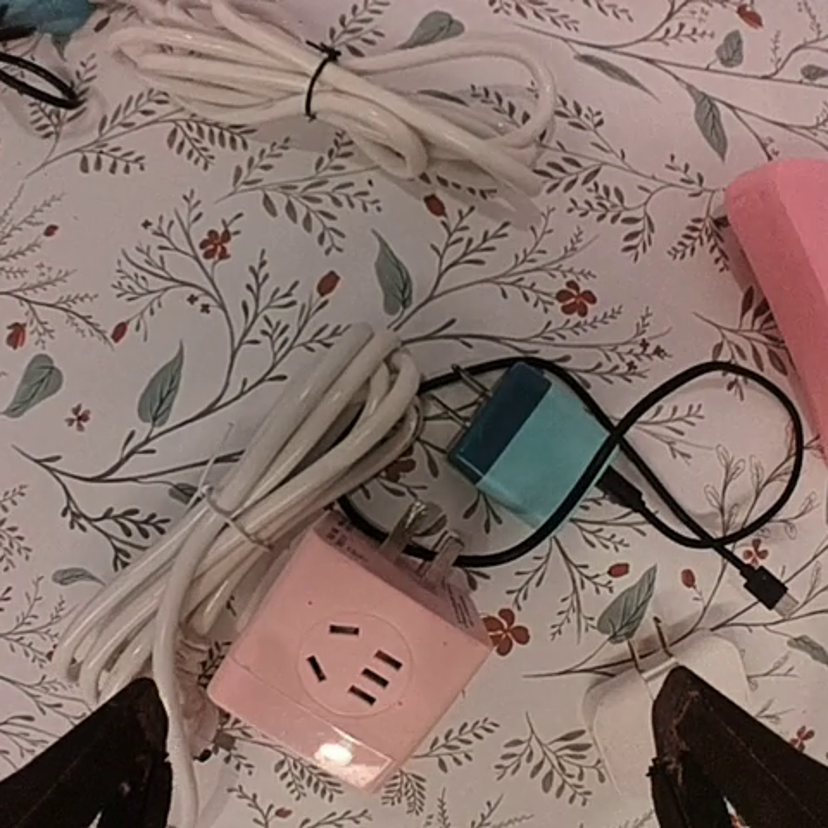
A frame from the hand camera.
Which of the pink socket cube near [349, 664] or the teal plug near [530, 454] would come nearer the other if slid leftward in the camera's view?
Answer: the teal plug
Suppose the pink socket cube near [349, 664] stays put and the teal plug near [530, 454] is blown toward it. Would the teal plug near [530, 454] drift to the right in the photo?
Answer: no
